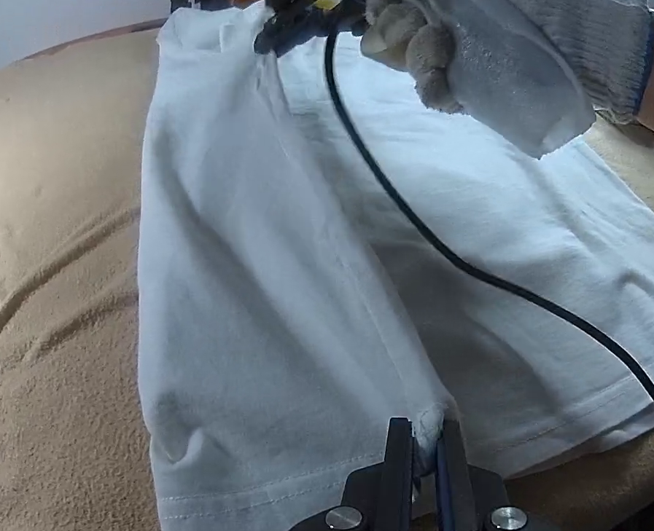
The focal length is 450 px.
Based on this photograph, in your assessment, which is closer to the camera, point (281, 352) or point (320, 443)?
point (320, 443)

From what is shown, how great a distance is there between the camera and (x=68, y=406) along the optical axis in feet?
0.487

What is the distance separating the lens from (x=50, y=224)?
21.8cm

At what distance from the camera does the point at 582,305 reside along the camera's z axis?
0.189 meters

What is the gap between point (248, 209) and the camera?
20.3cm

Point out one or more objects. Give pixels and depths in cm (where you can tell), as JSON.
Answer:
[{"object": "black cable", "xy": [483, 274]}, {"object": "small white T-shirt", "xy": [279, 244], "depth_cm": 18.7}]

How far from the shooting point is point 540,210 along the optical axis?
23.8 centimetres

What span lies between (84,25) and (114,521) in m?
0.639

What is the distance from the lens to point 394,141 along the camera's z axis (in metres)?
0.275

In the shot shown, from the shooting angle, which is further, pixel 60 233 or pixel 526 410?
pixel 60 233

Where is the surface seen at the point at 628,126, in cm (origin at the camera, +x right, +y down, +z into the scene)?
(29.8, -15.3, 36.8)

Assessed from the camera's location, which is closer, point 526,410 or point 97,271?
point 526,410

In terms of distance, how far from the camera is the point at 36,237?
0.693ft

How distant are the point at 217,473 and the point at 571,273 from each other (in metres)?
0.187

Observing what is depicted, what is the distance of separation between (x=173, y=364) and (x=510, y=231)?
0.576 ft

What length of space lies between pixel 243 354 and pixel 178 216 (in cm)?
8.1

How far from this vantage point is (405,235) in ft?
0.705

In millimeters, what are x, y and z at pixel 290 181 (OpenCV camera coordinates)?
(-18, -40, 210)
